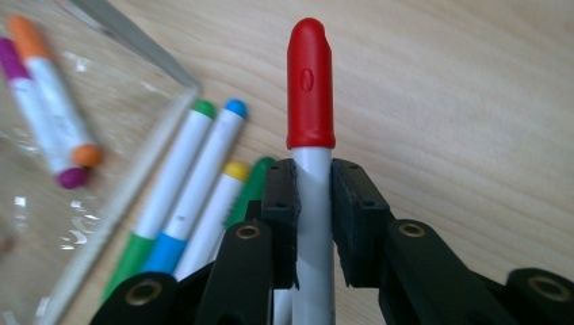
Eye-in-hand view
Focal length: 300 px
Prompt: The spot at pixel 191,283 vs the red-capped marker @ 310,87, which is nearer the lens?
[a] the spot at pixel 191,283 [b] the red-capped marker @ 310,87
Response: [a]

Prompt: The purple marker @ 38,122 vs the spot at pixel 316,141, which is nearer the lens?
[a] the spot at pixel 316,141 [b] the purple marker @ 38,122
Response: [a]

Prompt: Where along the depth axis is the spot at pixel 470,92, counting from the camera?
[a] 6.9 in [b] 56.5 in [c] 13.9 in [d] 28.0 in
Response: [a]

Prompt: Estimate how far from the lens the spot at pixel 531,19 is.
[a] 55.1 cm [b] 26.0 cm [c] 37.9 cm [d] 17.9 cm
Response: [d]

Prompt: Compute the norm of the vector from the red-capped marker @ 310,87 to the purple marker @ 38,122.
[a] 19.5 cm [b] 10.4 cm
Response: [a]

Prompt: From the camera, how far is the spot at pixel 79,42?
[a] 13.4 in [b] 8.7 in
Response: [b]

